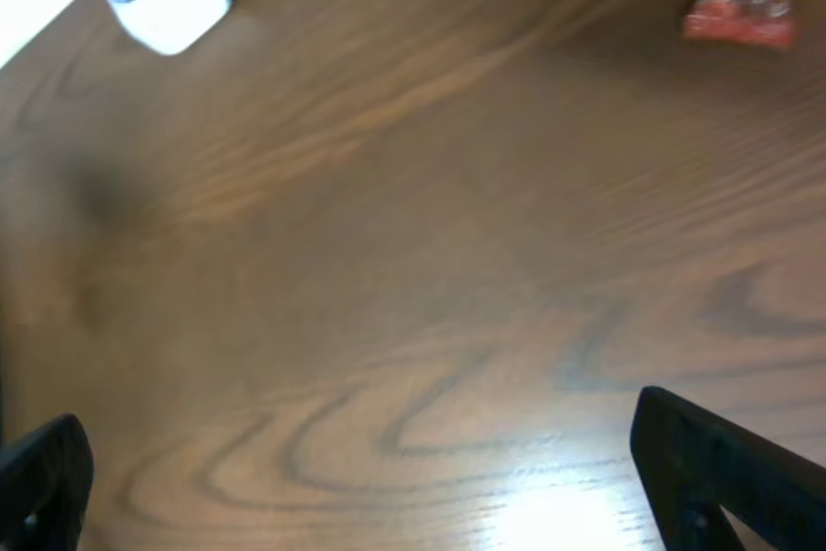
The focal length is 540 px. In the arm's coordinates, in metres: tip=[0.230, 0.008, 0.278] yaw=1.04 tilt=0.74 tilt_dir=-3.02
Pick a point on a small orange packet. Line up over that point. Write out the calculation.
Small orange packet: pixel (743, 9)
Spot straight below the gripper: (566, 358)
Error right in the image ≈ 0.105 m
Error up in the image ≈ 0.194 m
Image right, in the arm's axes = (cos(yaw), sin(yaw)) = (cos(1.04), sin(1.04)) = (0.506, 0.862)
Image up, in the arm's axes = (-sin(yaw), cos(yaw)) = (-0.862, 0.506)
Move = error right * image right + error up * image up = 0.105 * (0.506, 0.862) + 0.194 * (-0.862, 0.506) = (-0.114, 0.189) m
New position = tip + move = (0.230, 0.008) + (-0.114, 0.189) = (0.116, 0.197) m
Distance to move = sqrt((-0.114)^2 + 0.189^2) = 0.221 m
Already lined up (within 0.02 m)? 0.221 >= 0.02, so no
